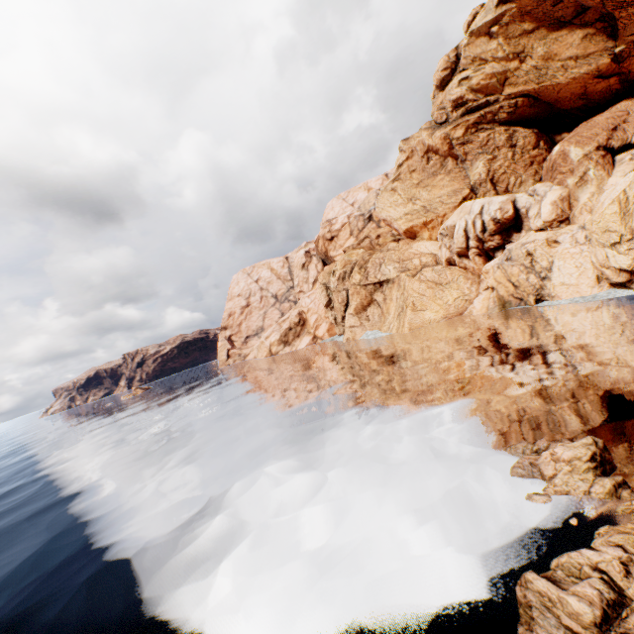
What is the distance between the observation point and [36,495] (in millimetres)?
24000

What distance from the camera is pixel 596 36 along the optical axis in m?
28.6

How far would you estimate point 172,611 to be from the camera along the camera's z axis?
8562 millimetres

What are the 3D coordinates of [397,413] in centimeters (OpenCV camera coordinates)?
(423, 506, 1659)

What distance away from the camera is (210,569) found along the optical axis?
9.73 m

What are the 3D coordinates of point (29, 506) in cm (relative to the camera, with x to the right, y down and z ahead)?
(-1993, 1314, 2195)

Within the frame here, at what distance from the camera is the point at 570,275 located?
95.9ft

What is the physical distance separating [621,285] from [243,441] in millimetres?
30939

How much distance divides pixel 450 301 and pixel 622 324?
923 inches

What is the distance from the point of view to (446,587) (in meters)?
6.79

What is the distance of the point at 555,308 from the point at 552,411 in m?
20.1

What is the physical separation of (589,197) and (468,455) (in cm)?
2999

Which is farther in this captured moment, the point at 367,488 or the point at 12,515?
the point at 12,515

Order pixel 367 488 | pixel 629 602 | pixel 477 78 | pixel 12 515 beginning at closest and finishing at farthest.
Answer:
pixel 629 602 → pixel 367 488 → pixel 12 515 → pixel 477 78

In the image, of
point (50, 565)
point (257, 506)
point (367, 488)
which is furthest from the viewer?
point (50, 565)

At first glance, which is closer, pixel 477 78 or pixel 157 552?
pixel 157 552

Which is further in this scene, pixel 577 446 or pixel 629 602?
pixel 577 446

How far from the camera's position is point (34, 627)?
9805mm

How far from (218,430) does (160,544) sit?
13.2 m

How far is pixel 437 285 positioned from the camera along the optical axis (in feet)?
146

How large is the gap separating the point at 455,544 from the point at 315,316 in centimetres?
6235

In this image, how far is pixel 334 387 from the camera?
85.8ft

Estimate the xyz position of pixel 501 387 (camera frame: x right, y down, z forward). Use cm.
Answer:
(906, 347, 1554)
